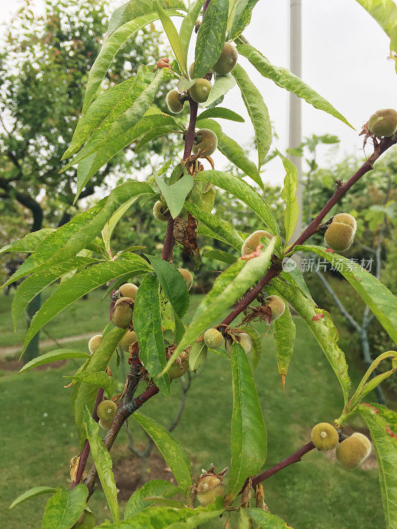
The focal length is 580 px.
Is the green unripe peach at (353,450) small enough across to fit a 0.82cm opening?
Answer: no
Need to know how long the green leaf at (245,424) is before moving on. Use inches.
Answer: 4
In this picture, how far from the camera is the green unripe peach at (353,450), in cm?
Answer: 40
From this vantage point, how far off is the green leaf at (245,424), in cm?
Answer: 37
